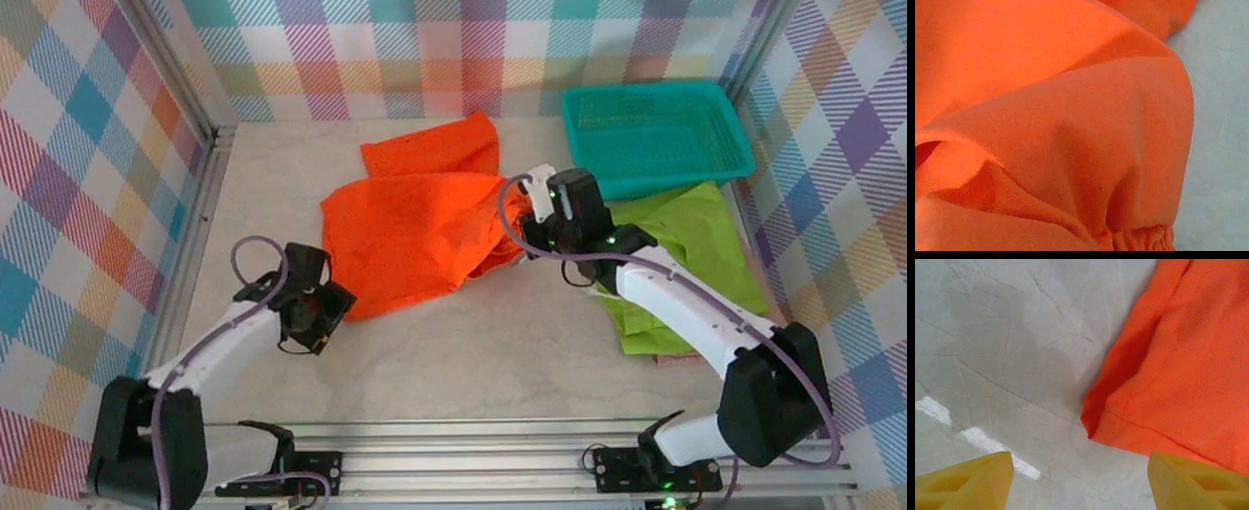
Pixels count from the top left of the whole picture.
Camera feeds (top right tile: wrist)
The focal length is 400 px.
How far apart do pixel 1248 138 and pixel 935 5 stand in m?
0.27

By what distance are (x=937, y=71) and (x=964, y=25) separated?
41 millimetres

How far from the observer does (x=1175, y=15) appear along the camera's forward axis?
1.182 feet

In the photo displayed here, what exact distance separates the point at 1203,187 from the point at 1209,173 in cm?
1.3

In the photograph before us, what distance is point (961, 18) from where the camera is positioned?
30.7cm

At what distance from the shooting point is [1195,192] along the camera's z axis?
0.29m

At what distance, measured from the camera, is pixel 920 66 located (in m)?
0.31

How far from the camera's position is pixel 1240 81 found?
1.113 feet

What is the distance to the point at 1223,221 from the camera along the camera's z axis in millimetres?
279

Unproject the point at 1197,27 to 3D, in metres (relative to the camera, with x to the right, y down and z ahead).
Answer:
(0.105, -0.088, 0.367)

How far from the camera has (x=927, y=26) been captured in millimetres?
313

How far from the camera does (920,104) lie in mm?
301

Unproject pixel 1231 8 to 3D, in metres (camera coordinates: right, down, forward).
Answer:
(0.139, -0.108, 0.378)
